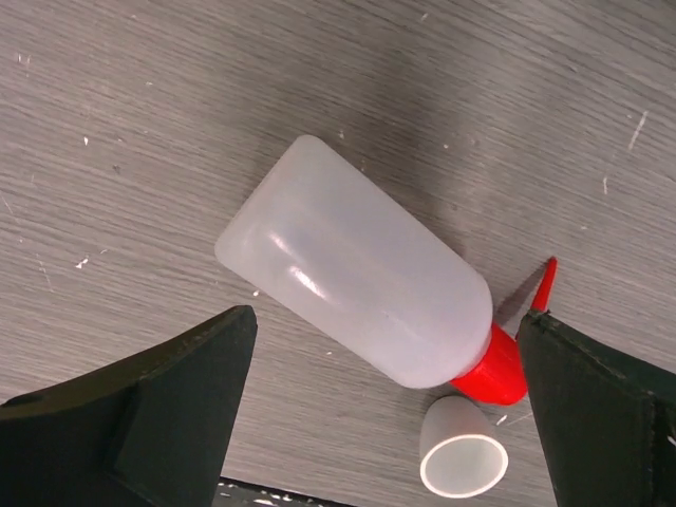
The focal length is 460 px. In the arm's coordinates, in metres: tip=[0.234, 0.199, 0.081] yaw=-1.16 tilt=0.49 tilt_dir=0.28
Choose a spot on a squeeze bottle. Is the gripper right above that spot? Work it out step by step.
Squeeze bottle: pixel (326, 245)
Where the gripper would land: (380, 295)
Offset right in the picture ~ -0.017 m
Offset up in the picture ~ 0.021 m
Picture right, in the arm's axes = (cos(yaw), sin(yaw)) = (cos(-1.16), sin(-1.16)) = (0.399, -0.917)
Picture up, in the arm's axes = (-sin(yaw), cos(yaw)) = (0.917, 0.399)
Move = offset right * picture right + offset up * picture up = -0.017 * (0.399, -0.917) + 0.021 * (0.917, 0.399) = (0.012, 0.024) m
Goal = tip + move = (0.234, 0.199) + (0.012, 0.024) = (0.246, 0.223) m
Length of the move = sqrt(0.012**2 + 0.024**2) = 0.027 m
Lined up (within 0.02 m)? 0.027 >= 0.02, so no
